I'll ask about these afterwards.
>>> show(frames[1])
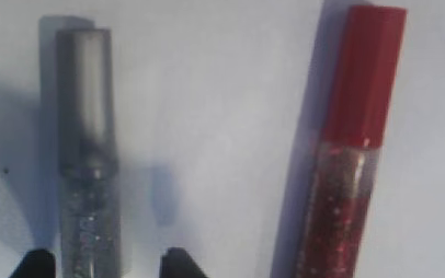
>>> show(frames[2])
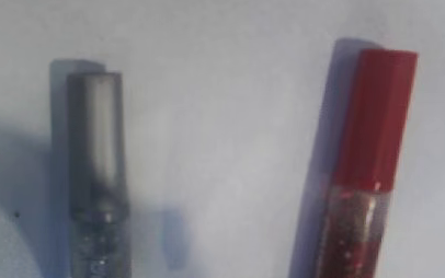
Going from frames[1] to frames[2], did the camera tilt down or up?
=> up
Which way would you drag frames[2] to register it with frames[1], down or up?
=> up
